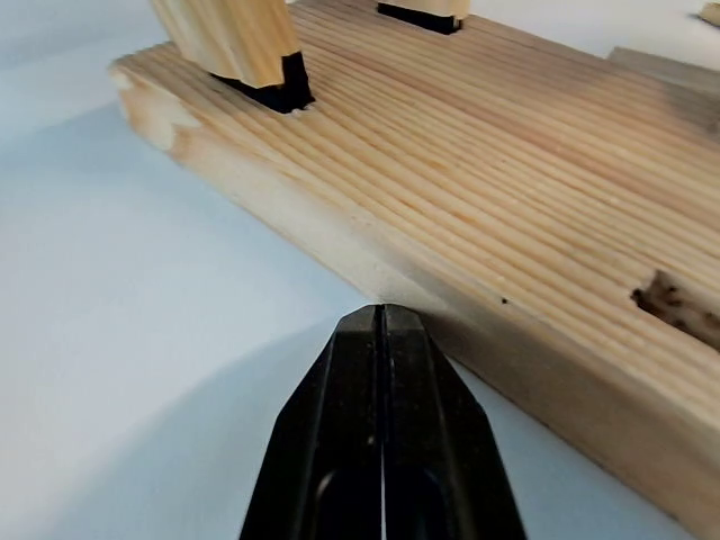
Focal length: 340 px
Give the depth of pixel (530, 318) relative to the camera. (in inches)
2.8

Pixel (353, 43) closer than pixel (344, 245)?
No.

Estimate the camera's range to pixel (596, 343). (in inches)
2.7

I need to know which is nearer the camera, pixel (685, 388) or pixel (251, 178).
pixel (685, 388)

